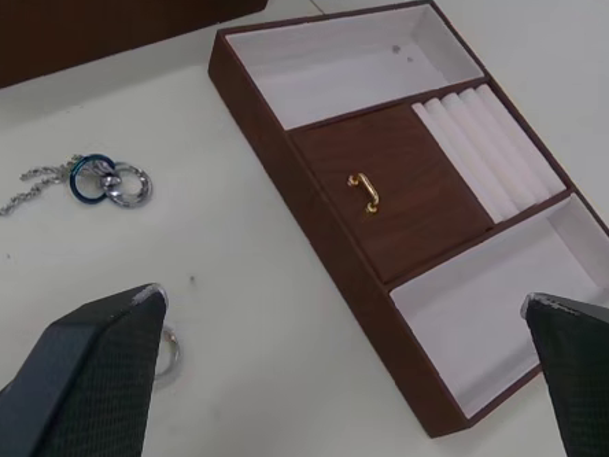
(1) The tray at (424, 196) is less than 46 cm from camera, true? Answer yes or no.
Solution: Yes
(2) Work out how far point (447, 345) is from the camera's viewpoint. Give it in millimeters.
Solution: Close to 243 mm.
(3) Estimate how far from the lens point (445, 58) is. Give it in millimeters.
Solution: 334 mm or so.
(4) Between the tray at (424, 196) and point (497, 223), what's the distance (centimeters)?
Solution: Around 4.0 cm.
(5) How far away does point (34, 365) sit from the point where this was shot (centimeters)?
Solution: Depth: 6.6 cm.
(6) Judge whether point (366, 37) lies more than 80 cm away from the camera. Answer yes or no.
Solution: No
